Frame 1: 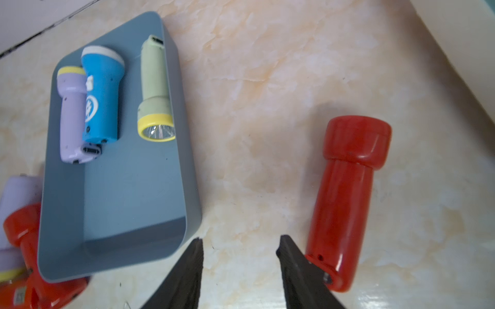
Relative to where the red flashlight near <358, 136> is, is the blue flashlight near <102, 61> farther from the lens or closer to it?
farther
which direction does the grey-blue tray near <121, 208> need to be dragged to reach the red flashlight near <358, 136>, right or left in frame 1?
right
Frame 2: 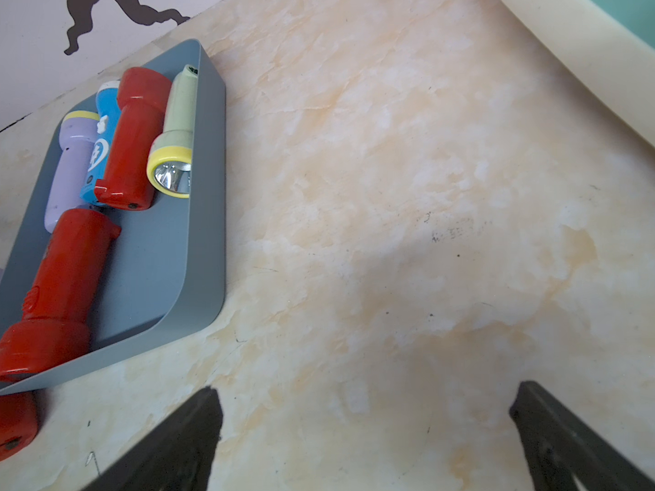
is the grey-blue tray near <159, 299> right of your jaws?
no
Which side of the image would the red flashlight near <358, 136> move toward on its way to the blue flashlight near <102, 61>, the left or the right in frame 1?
left
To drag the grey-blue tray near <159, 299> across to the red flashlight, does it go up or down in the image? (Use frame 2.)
up
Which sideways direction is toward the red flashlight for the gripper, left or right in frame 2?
left
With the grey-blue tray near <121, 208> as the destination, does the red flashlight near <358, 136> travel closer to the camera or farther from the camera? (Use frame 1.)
farther
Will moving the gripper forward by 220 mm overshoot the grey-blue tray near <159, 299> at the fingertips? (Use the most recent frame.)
yes
